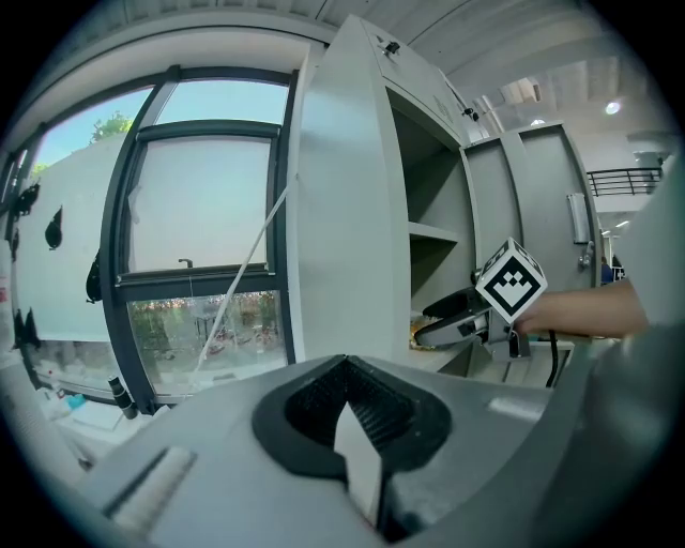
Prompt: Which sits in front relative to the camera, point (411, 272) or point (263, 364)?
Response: point (411, 272)

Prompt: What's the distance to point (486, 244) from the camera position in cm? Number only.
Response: 27.4

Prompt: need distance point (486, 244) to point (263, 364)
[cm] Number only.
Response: 136.8

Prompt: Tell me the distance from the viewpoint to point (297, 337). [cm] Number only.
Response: 70.8

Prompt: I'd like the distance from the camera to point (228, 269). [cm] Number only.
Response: 66.3

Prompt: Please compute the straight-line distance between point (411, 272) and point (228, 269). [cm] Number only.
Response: 77.2

